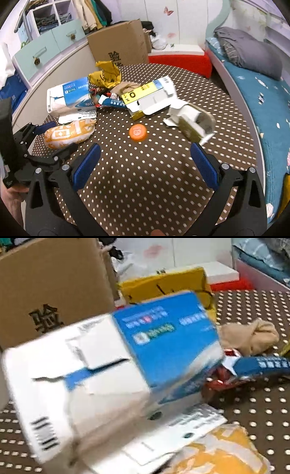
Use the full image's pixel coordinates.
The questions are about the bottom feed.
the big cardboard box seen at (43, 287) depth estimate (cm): 82.5
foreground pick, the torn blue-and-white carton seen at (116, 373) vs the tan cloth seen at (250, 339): torn blue-and-white carton
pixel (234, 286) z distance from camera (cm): 133.2
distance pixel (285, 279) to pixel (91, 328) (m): 1.258
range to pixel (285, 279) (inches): 43.9
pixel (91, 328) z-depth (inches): 5.0
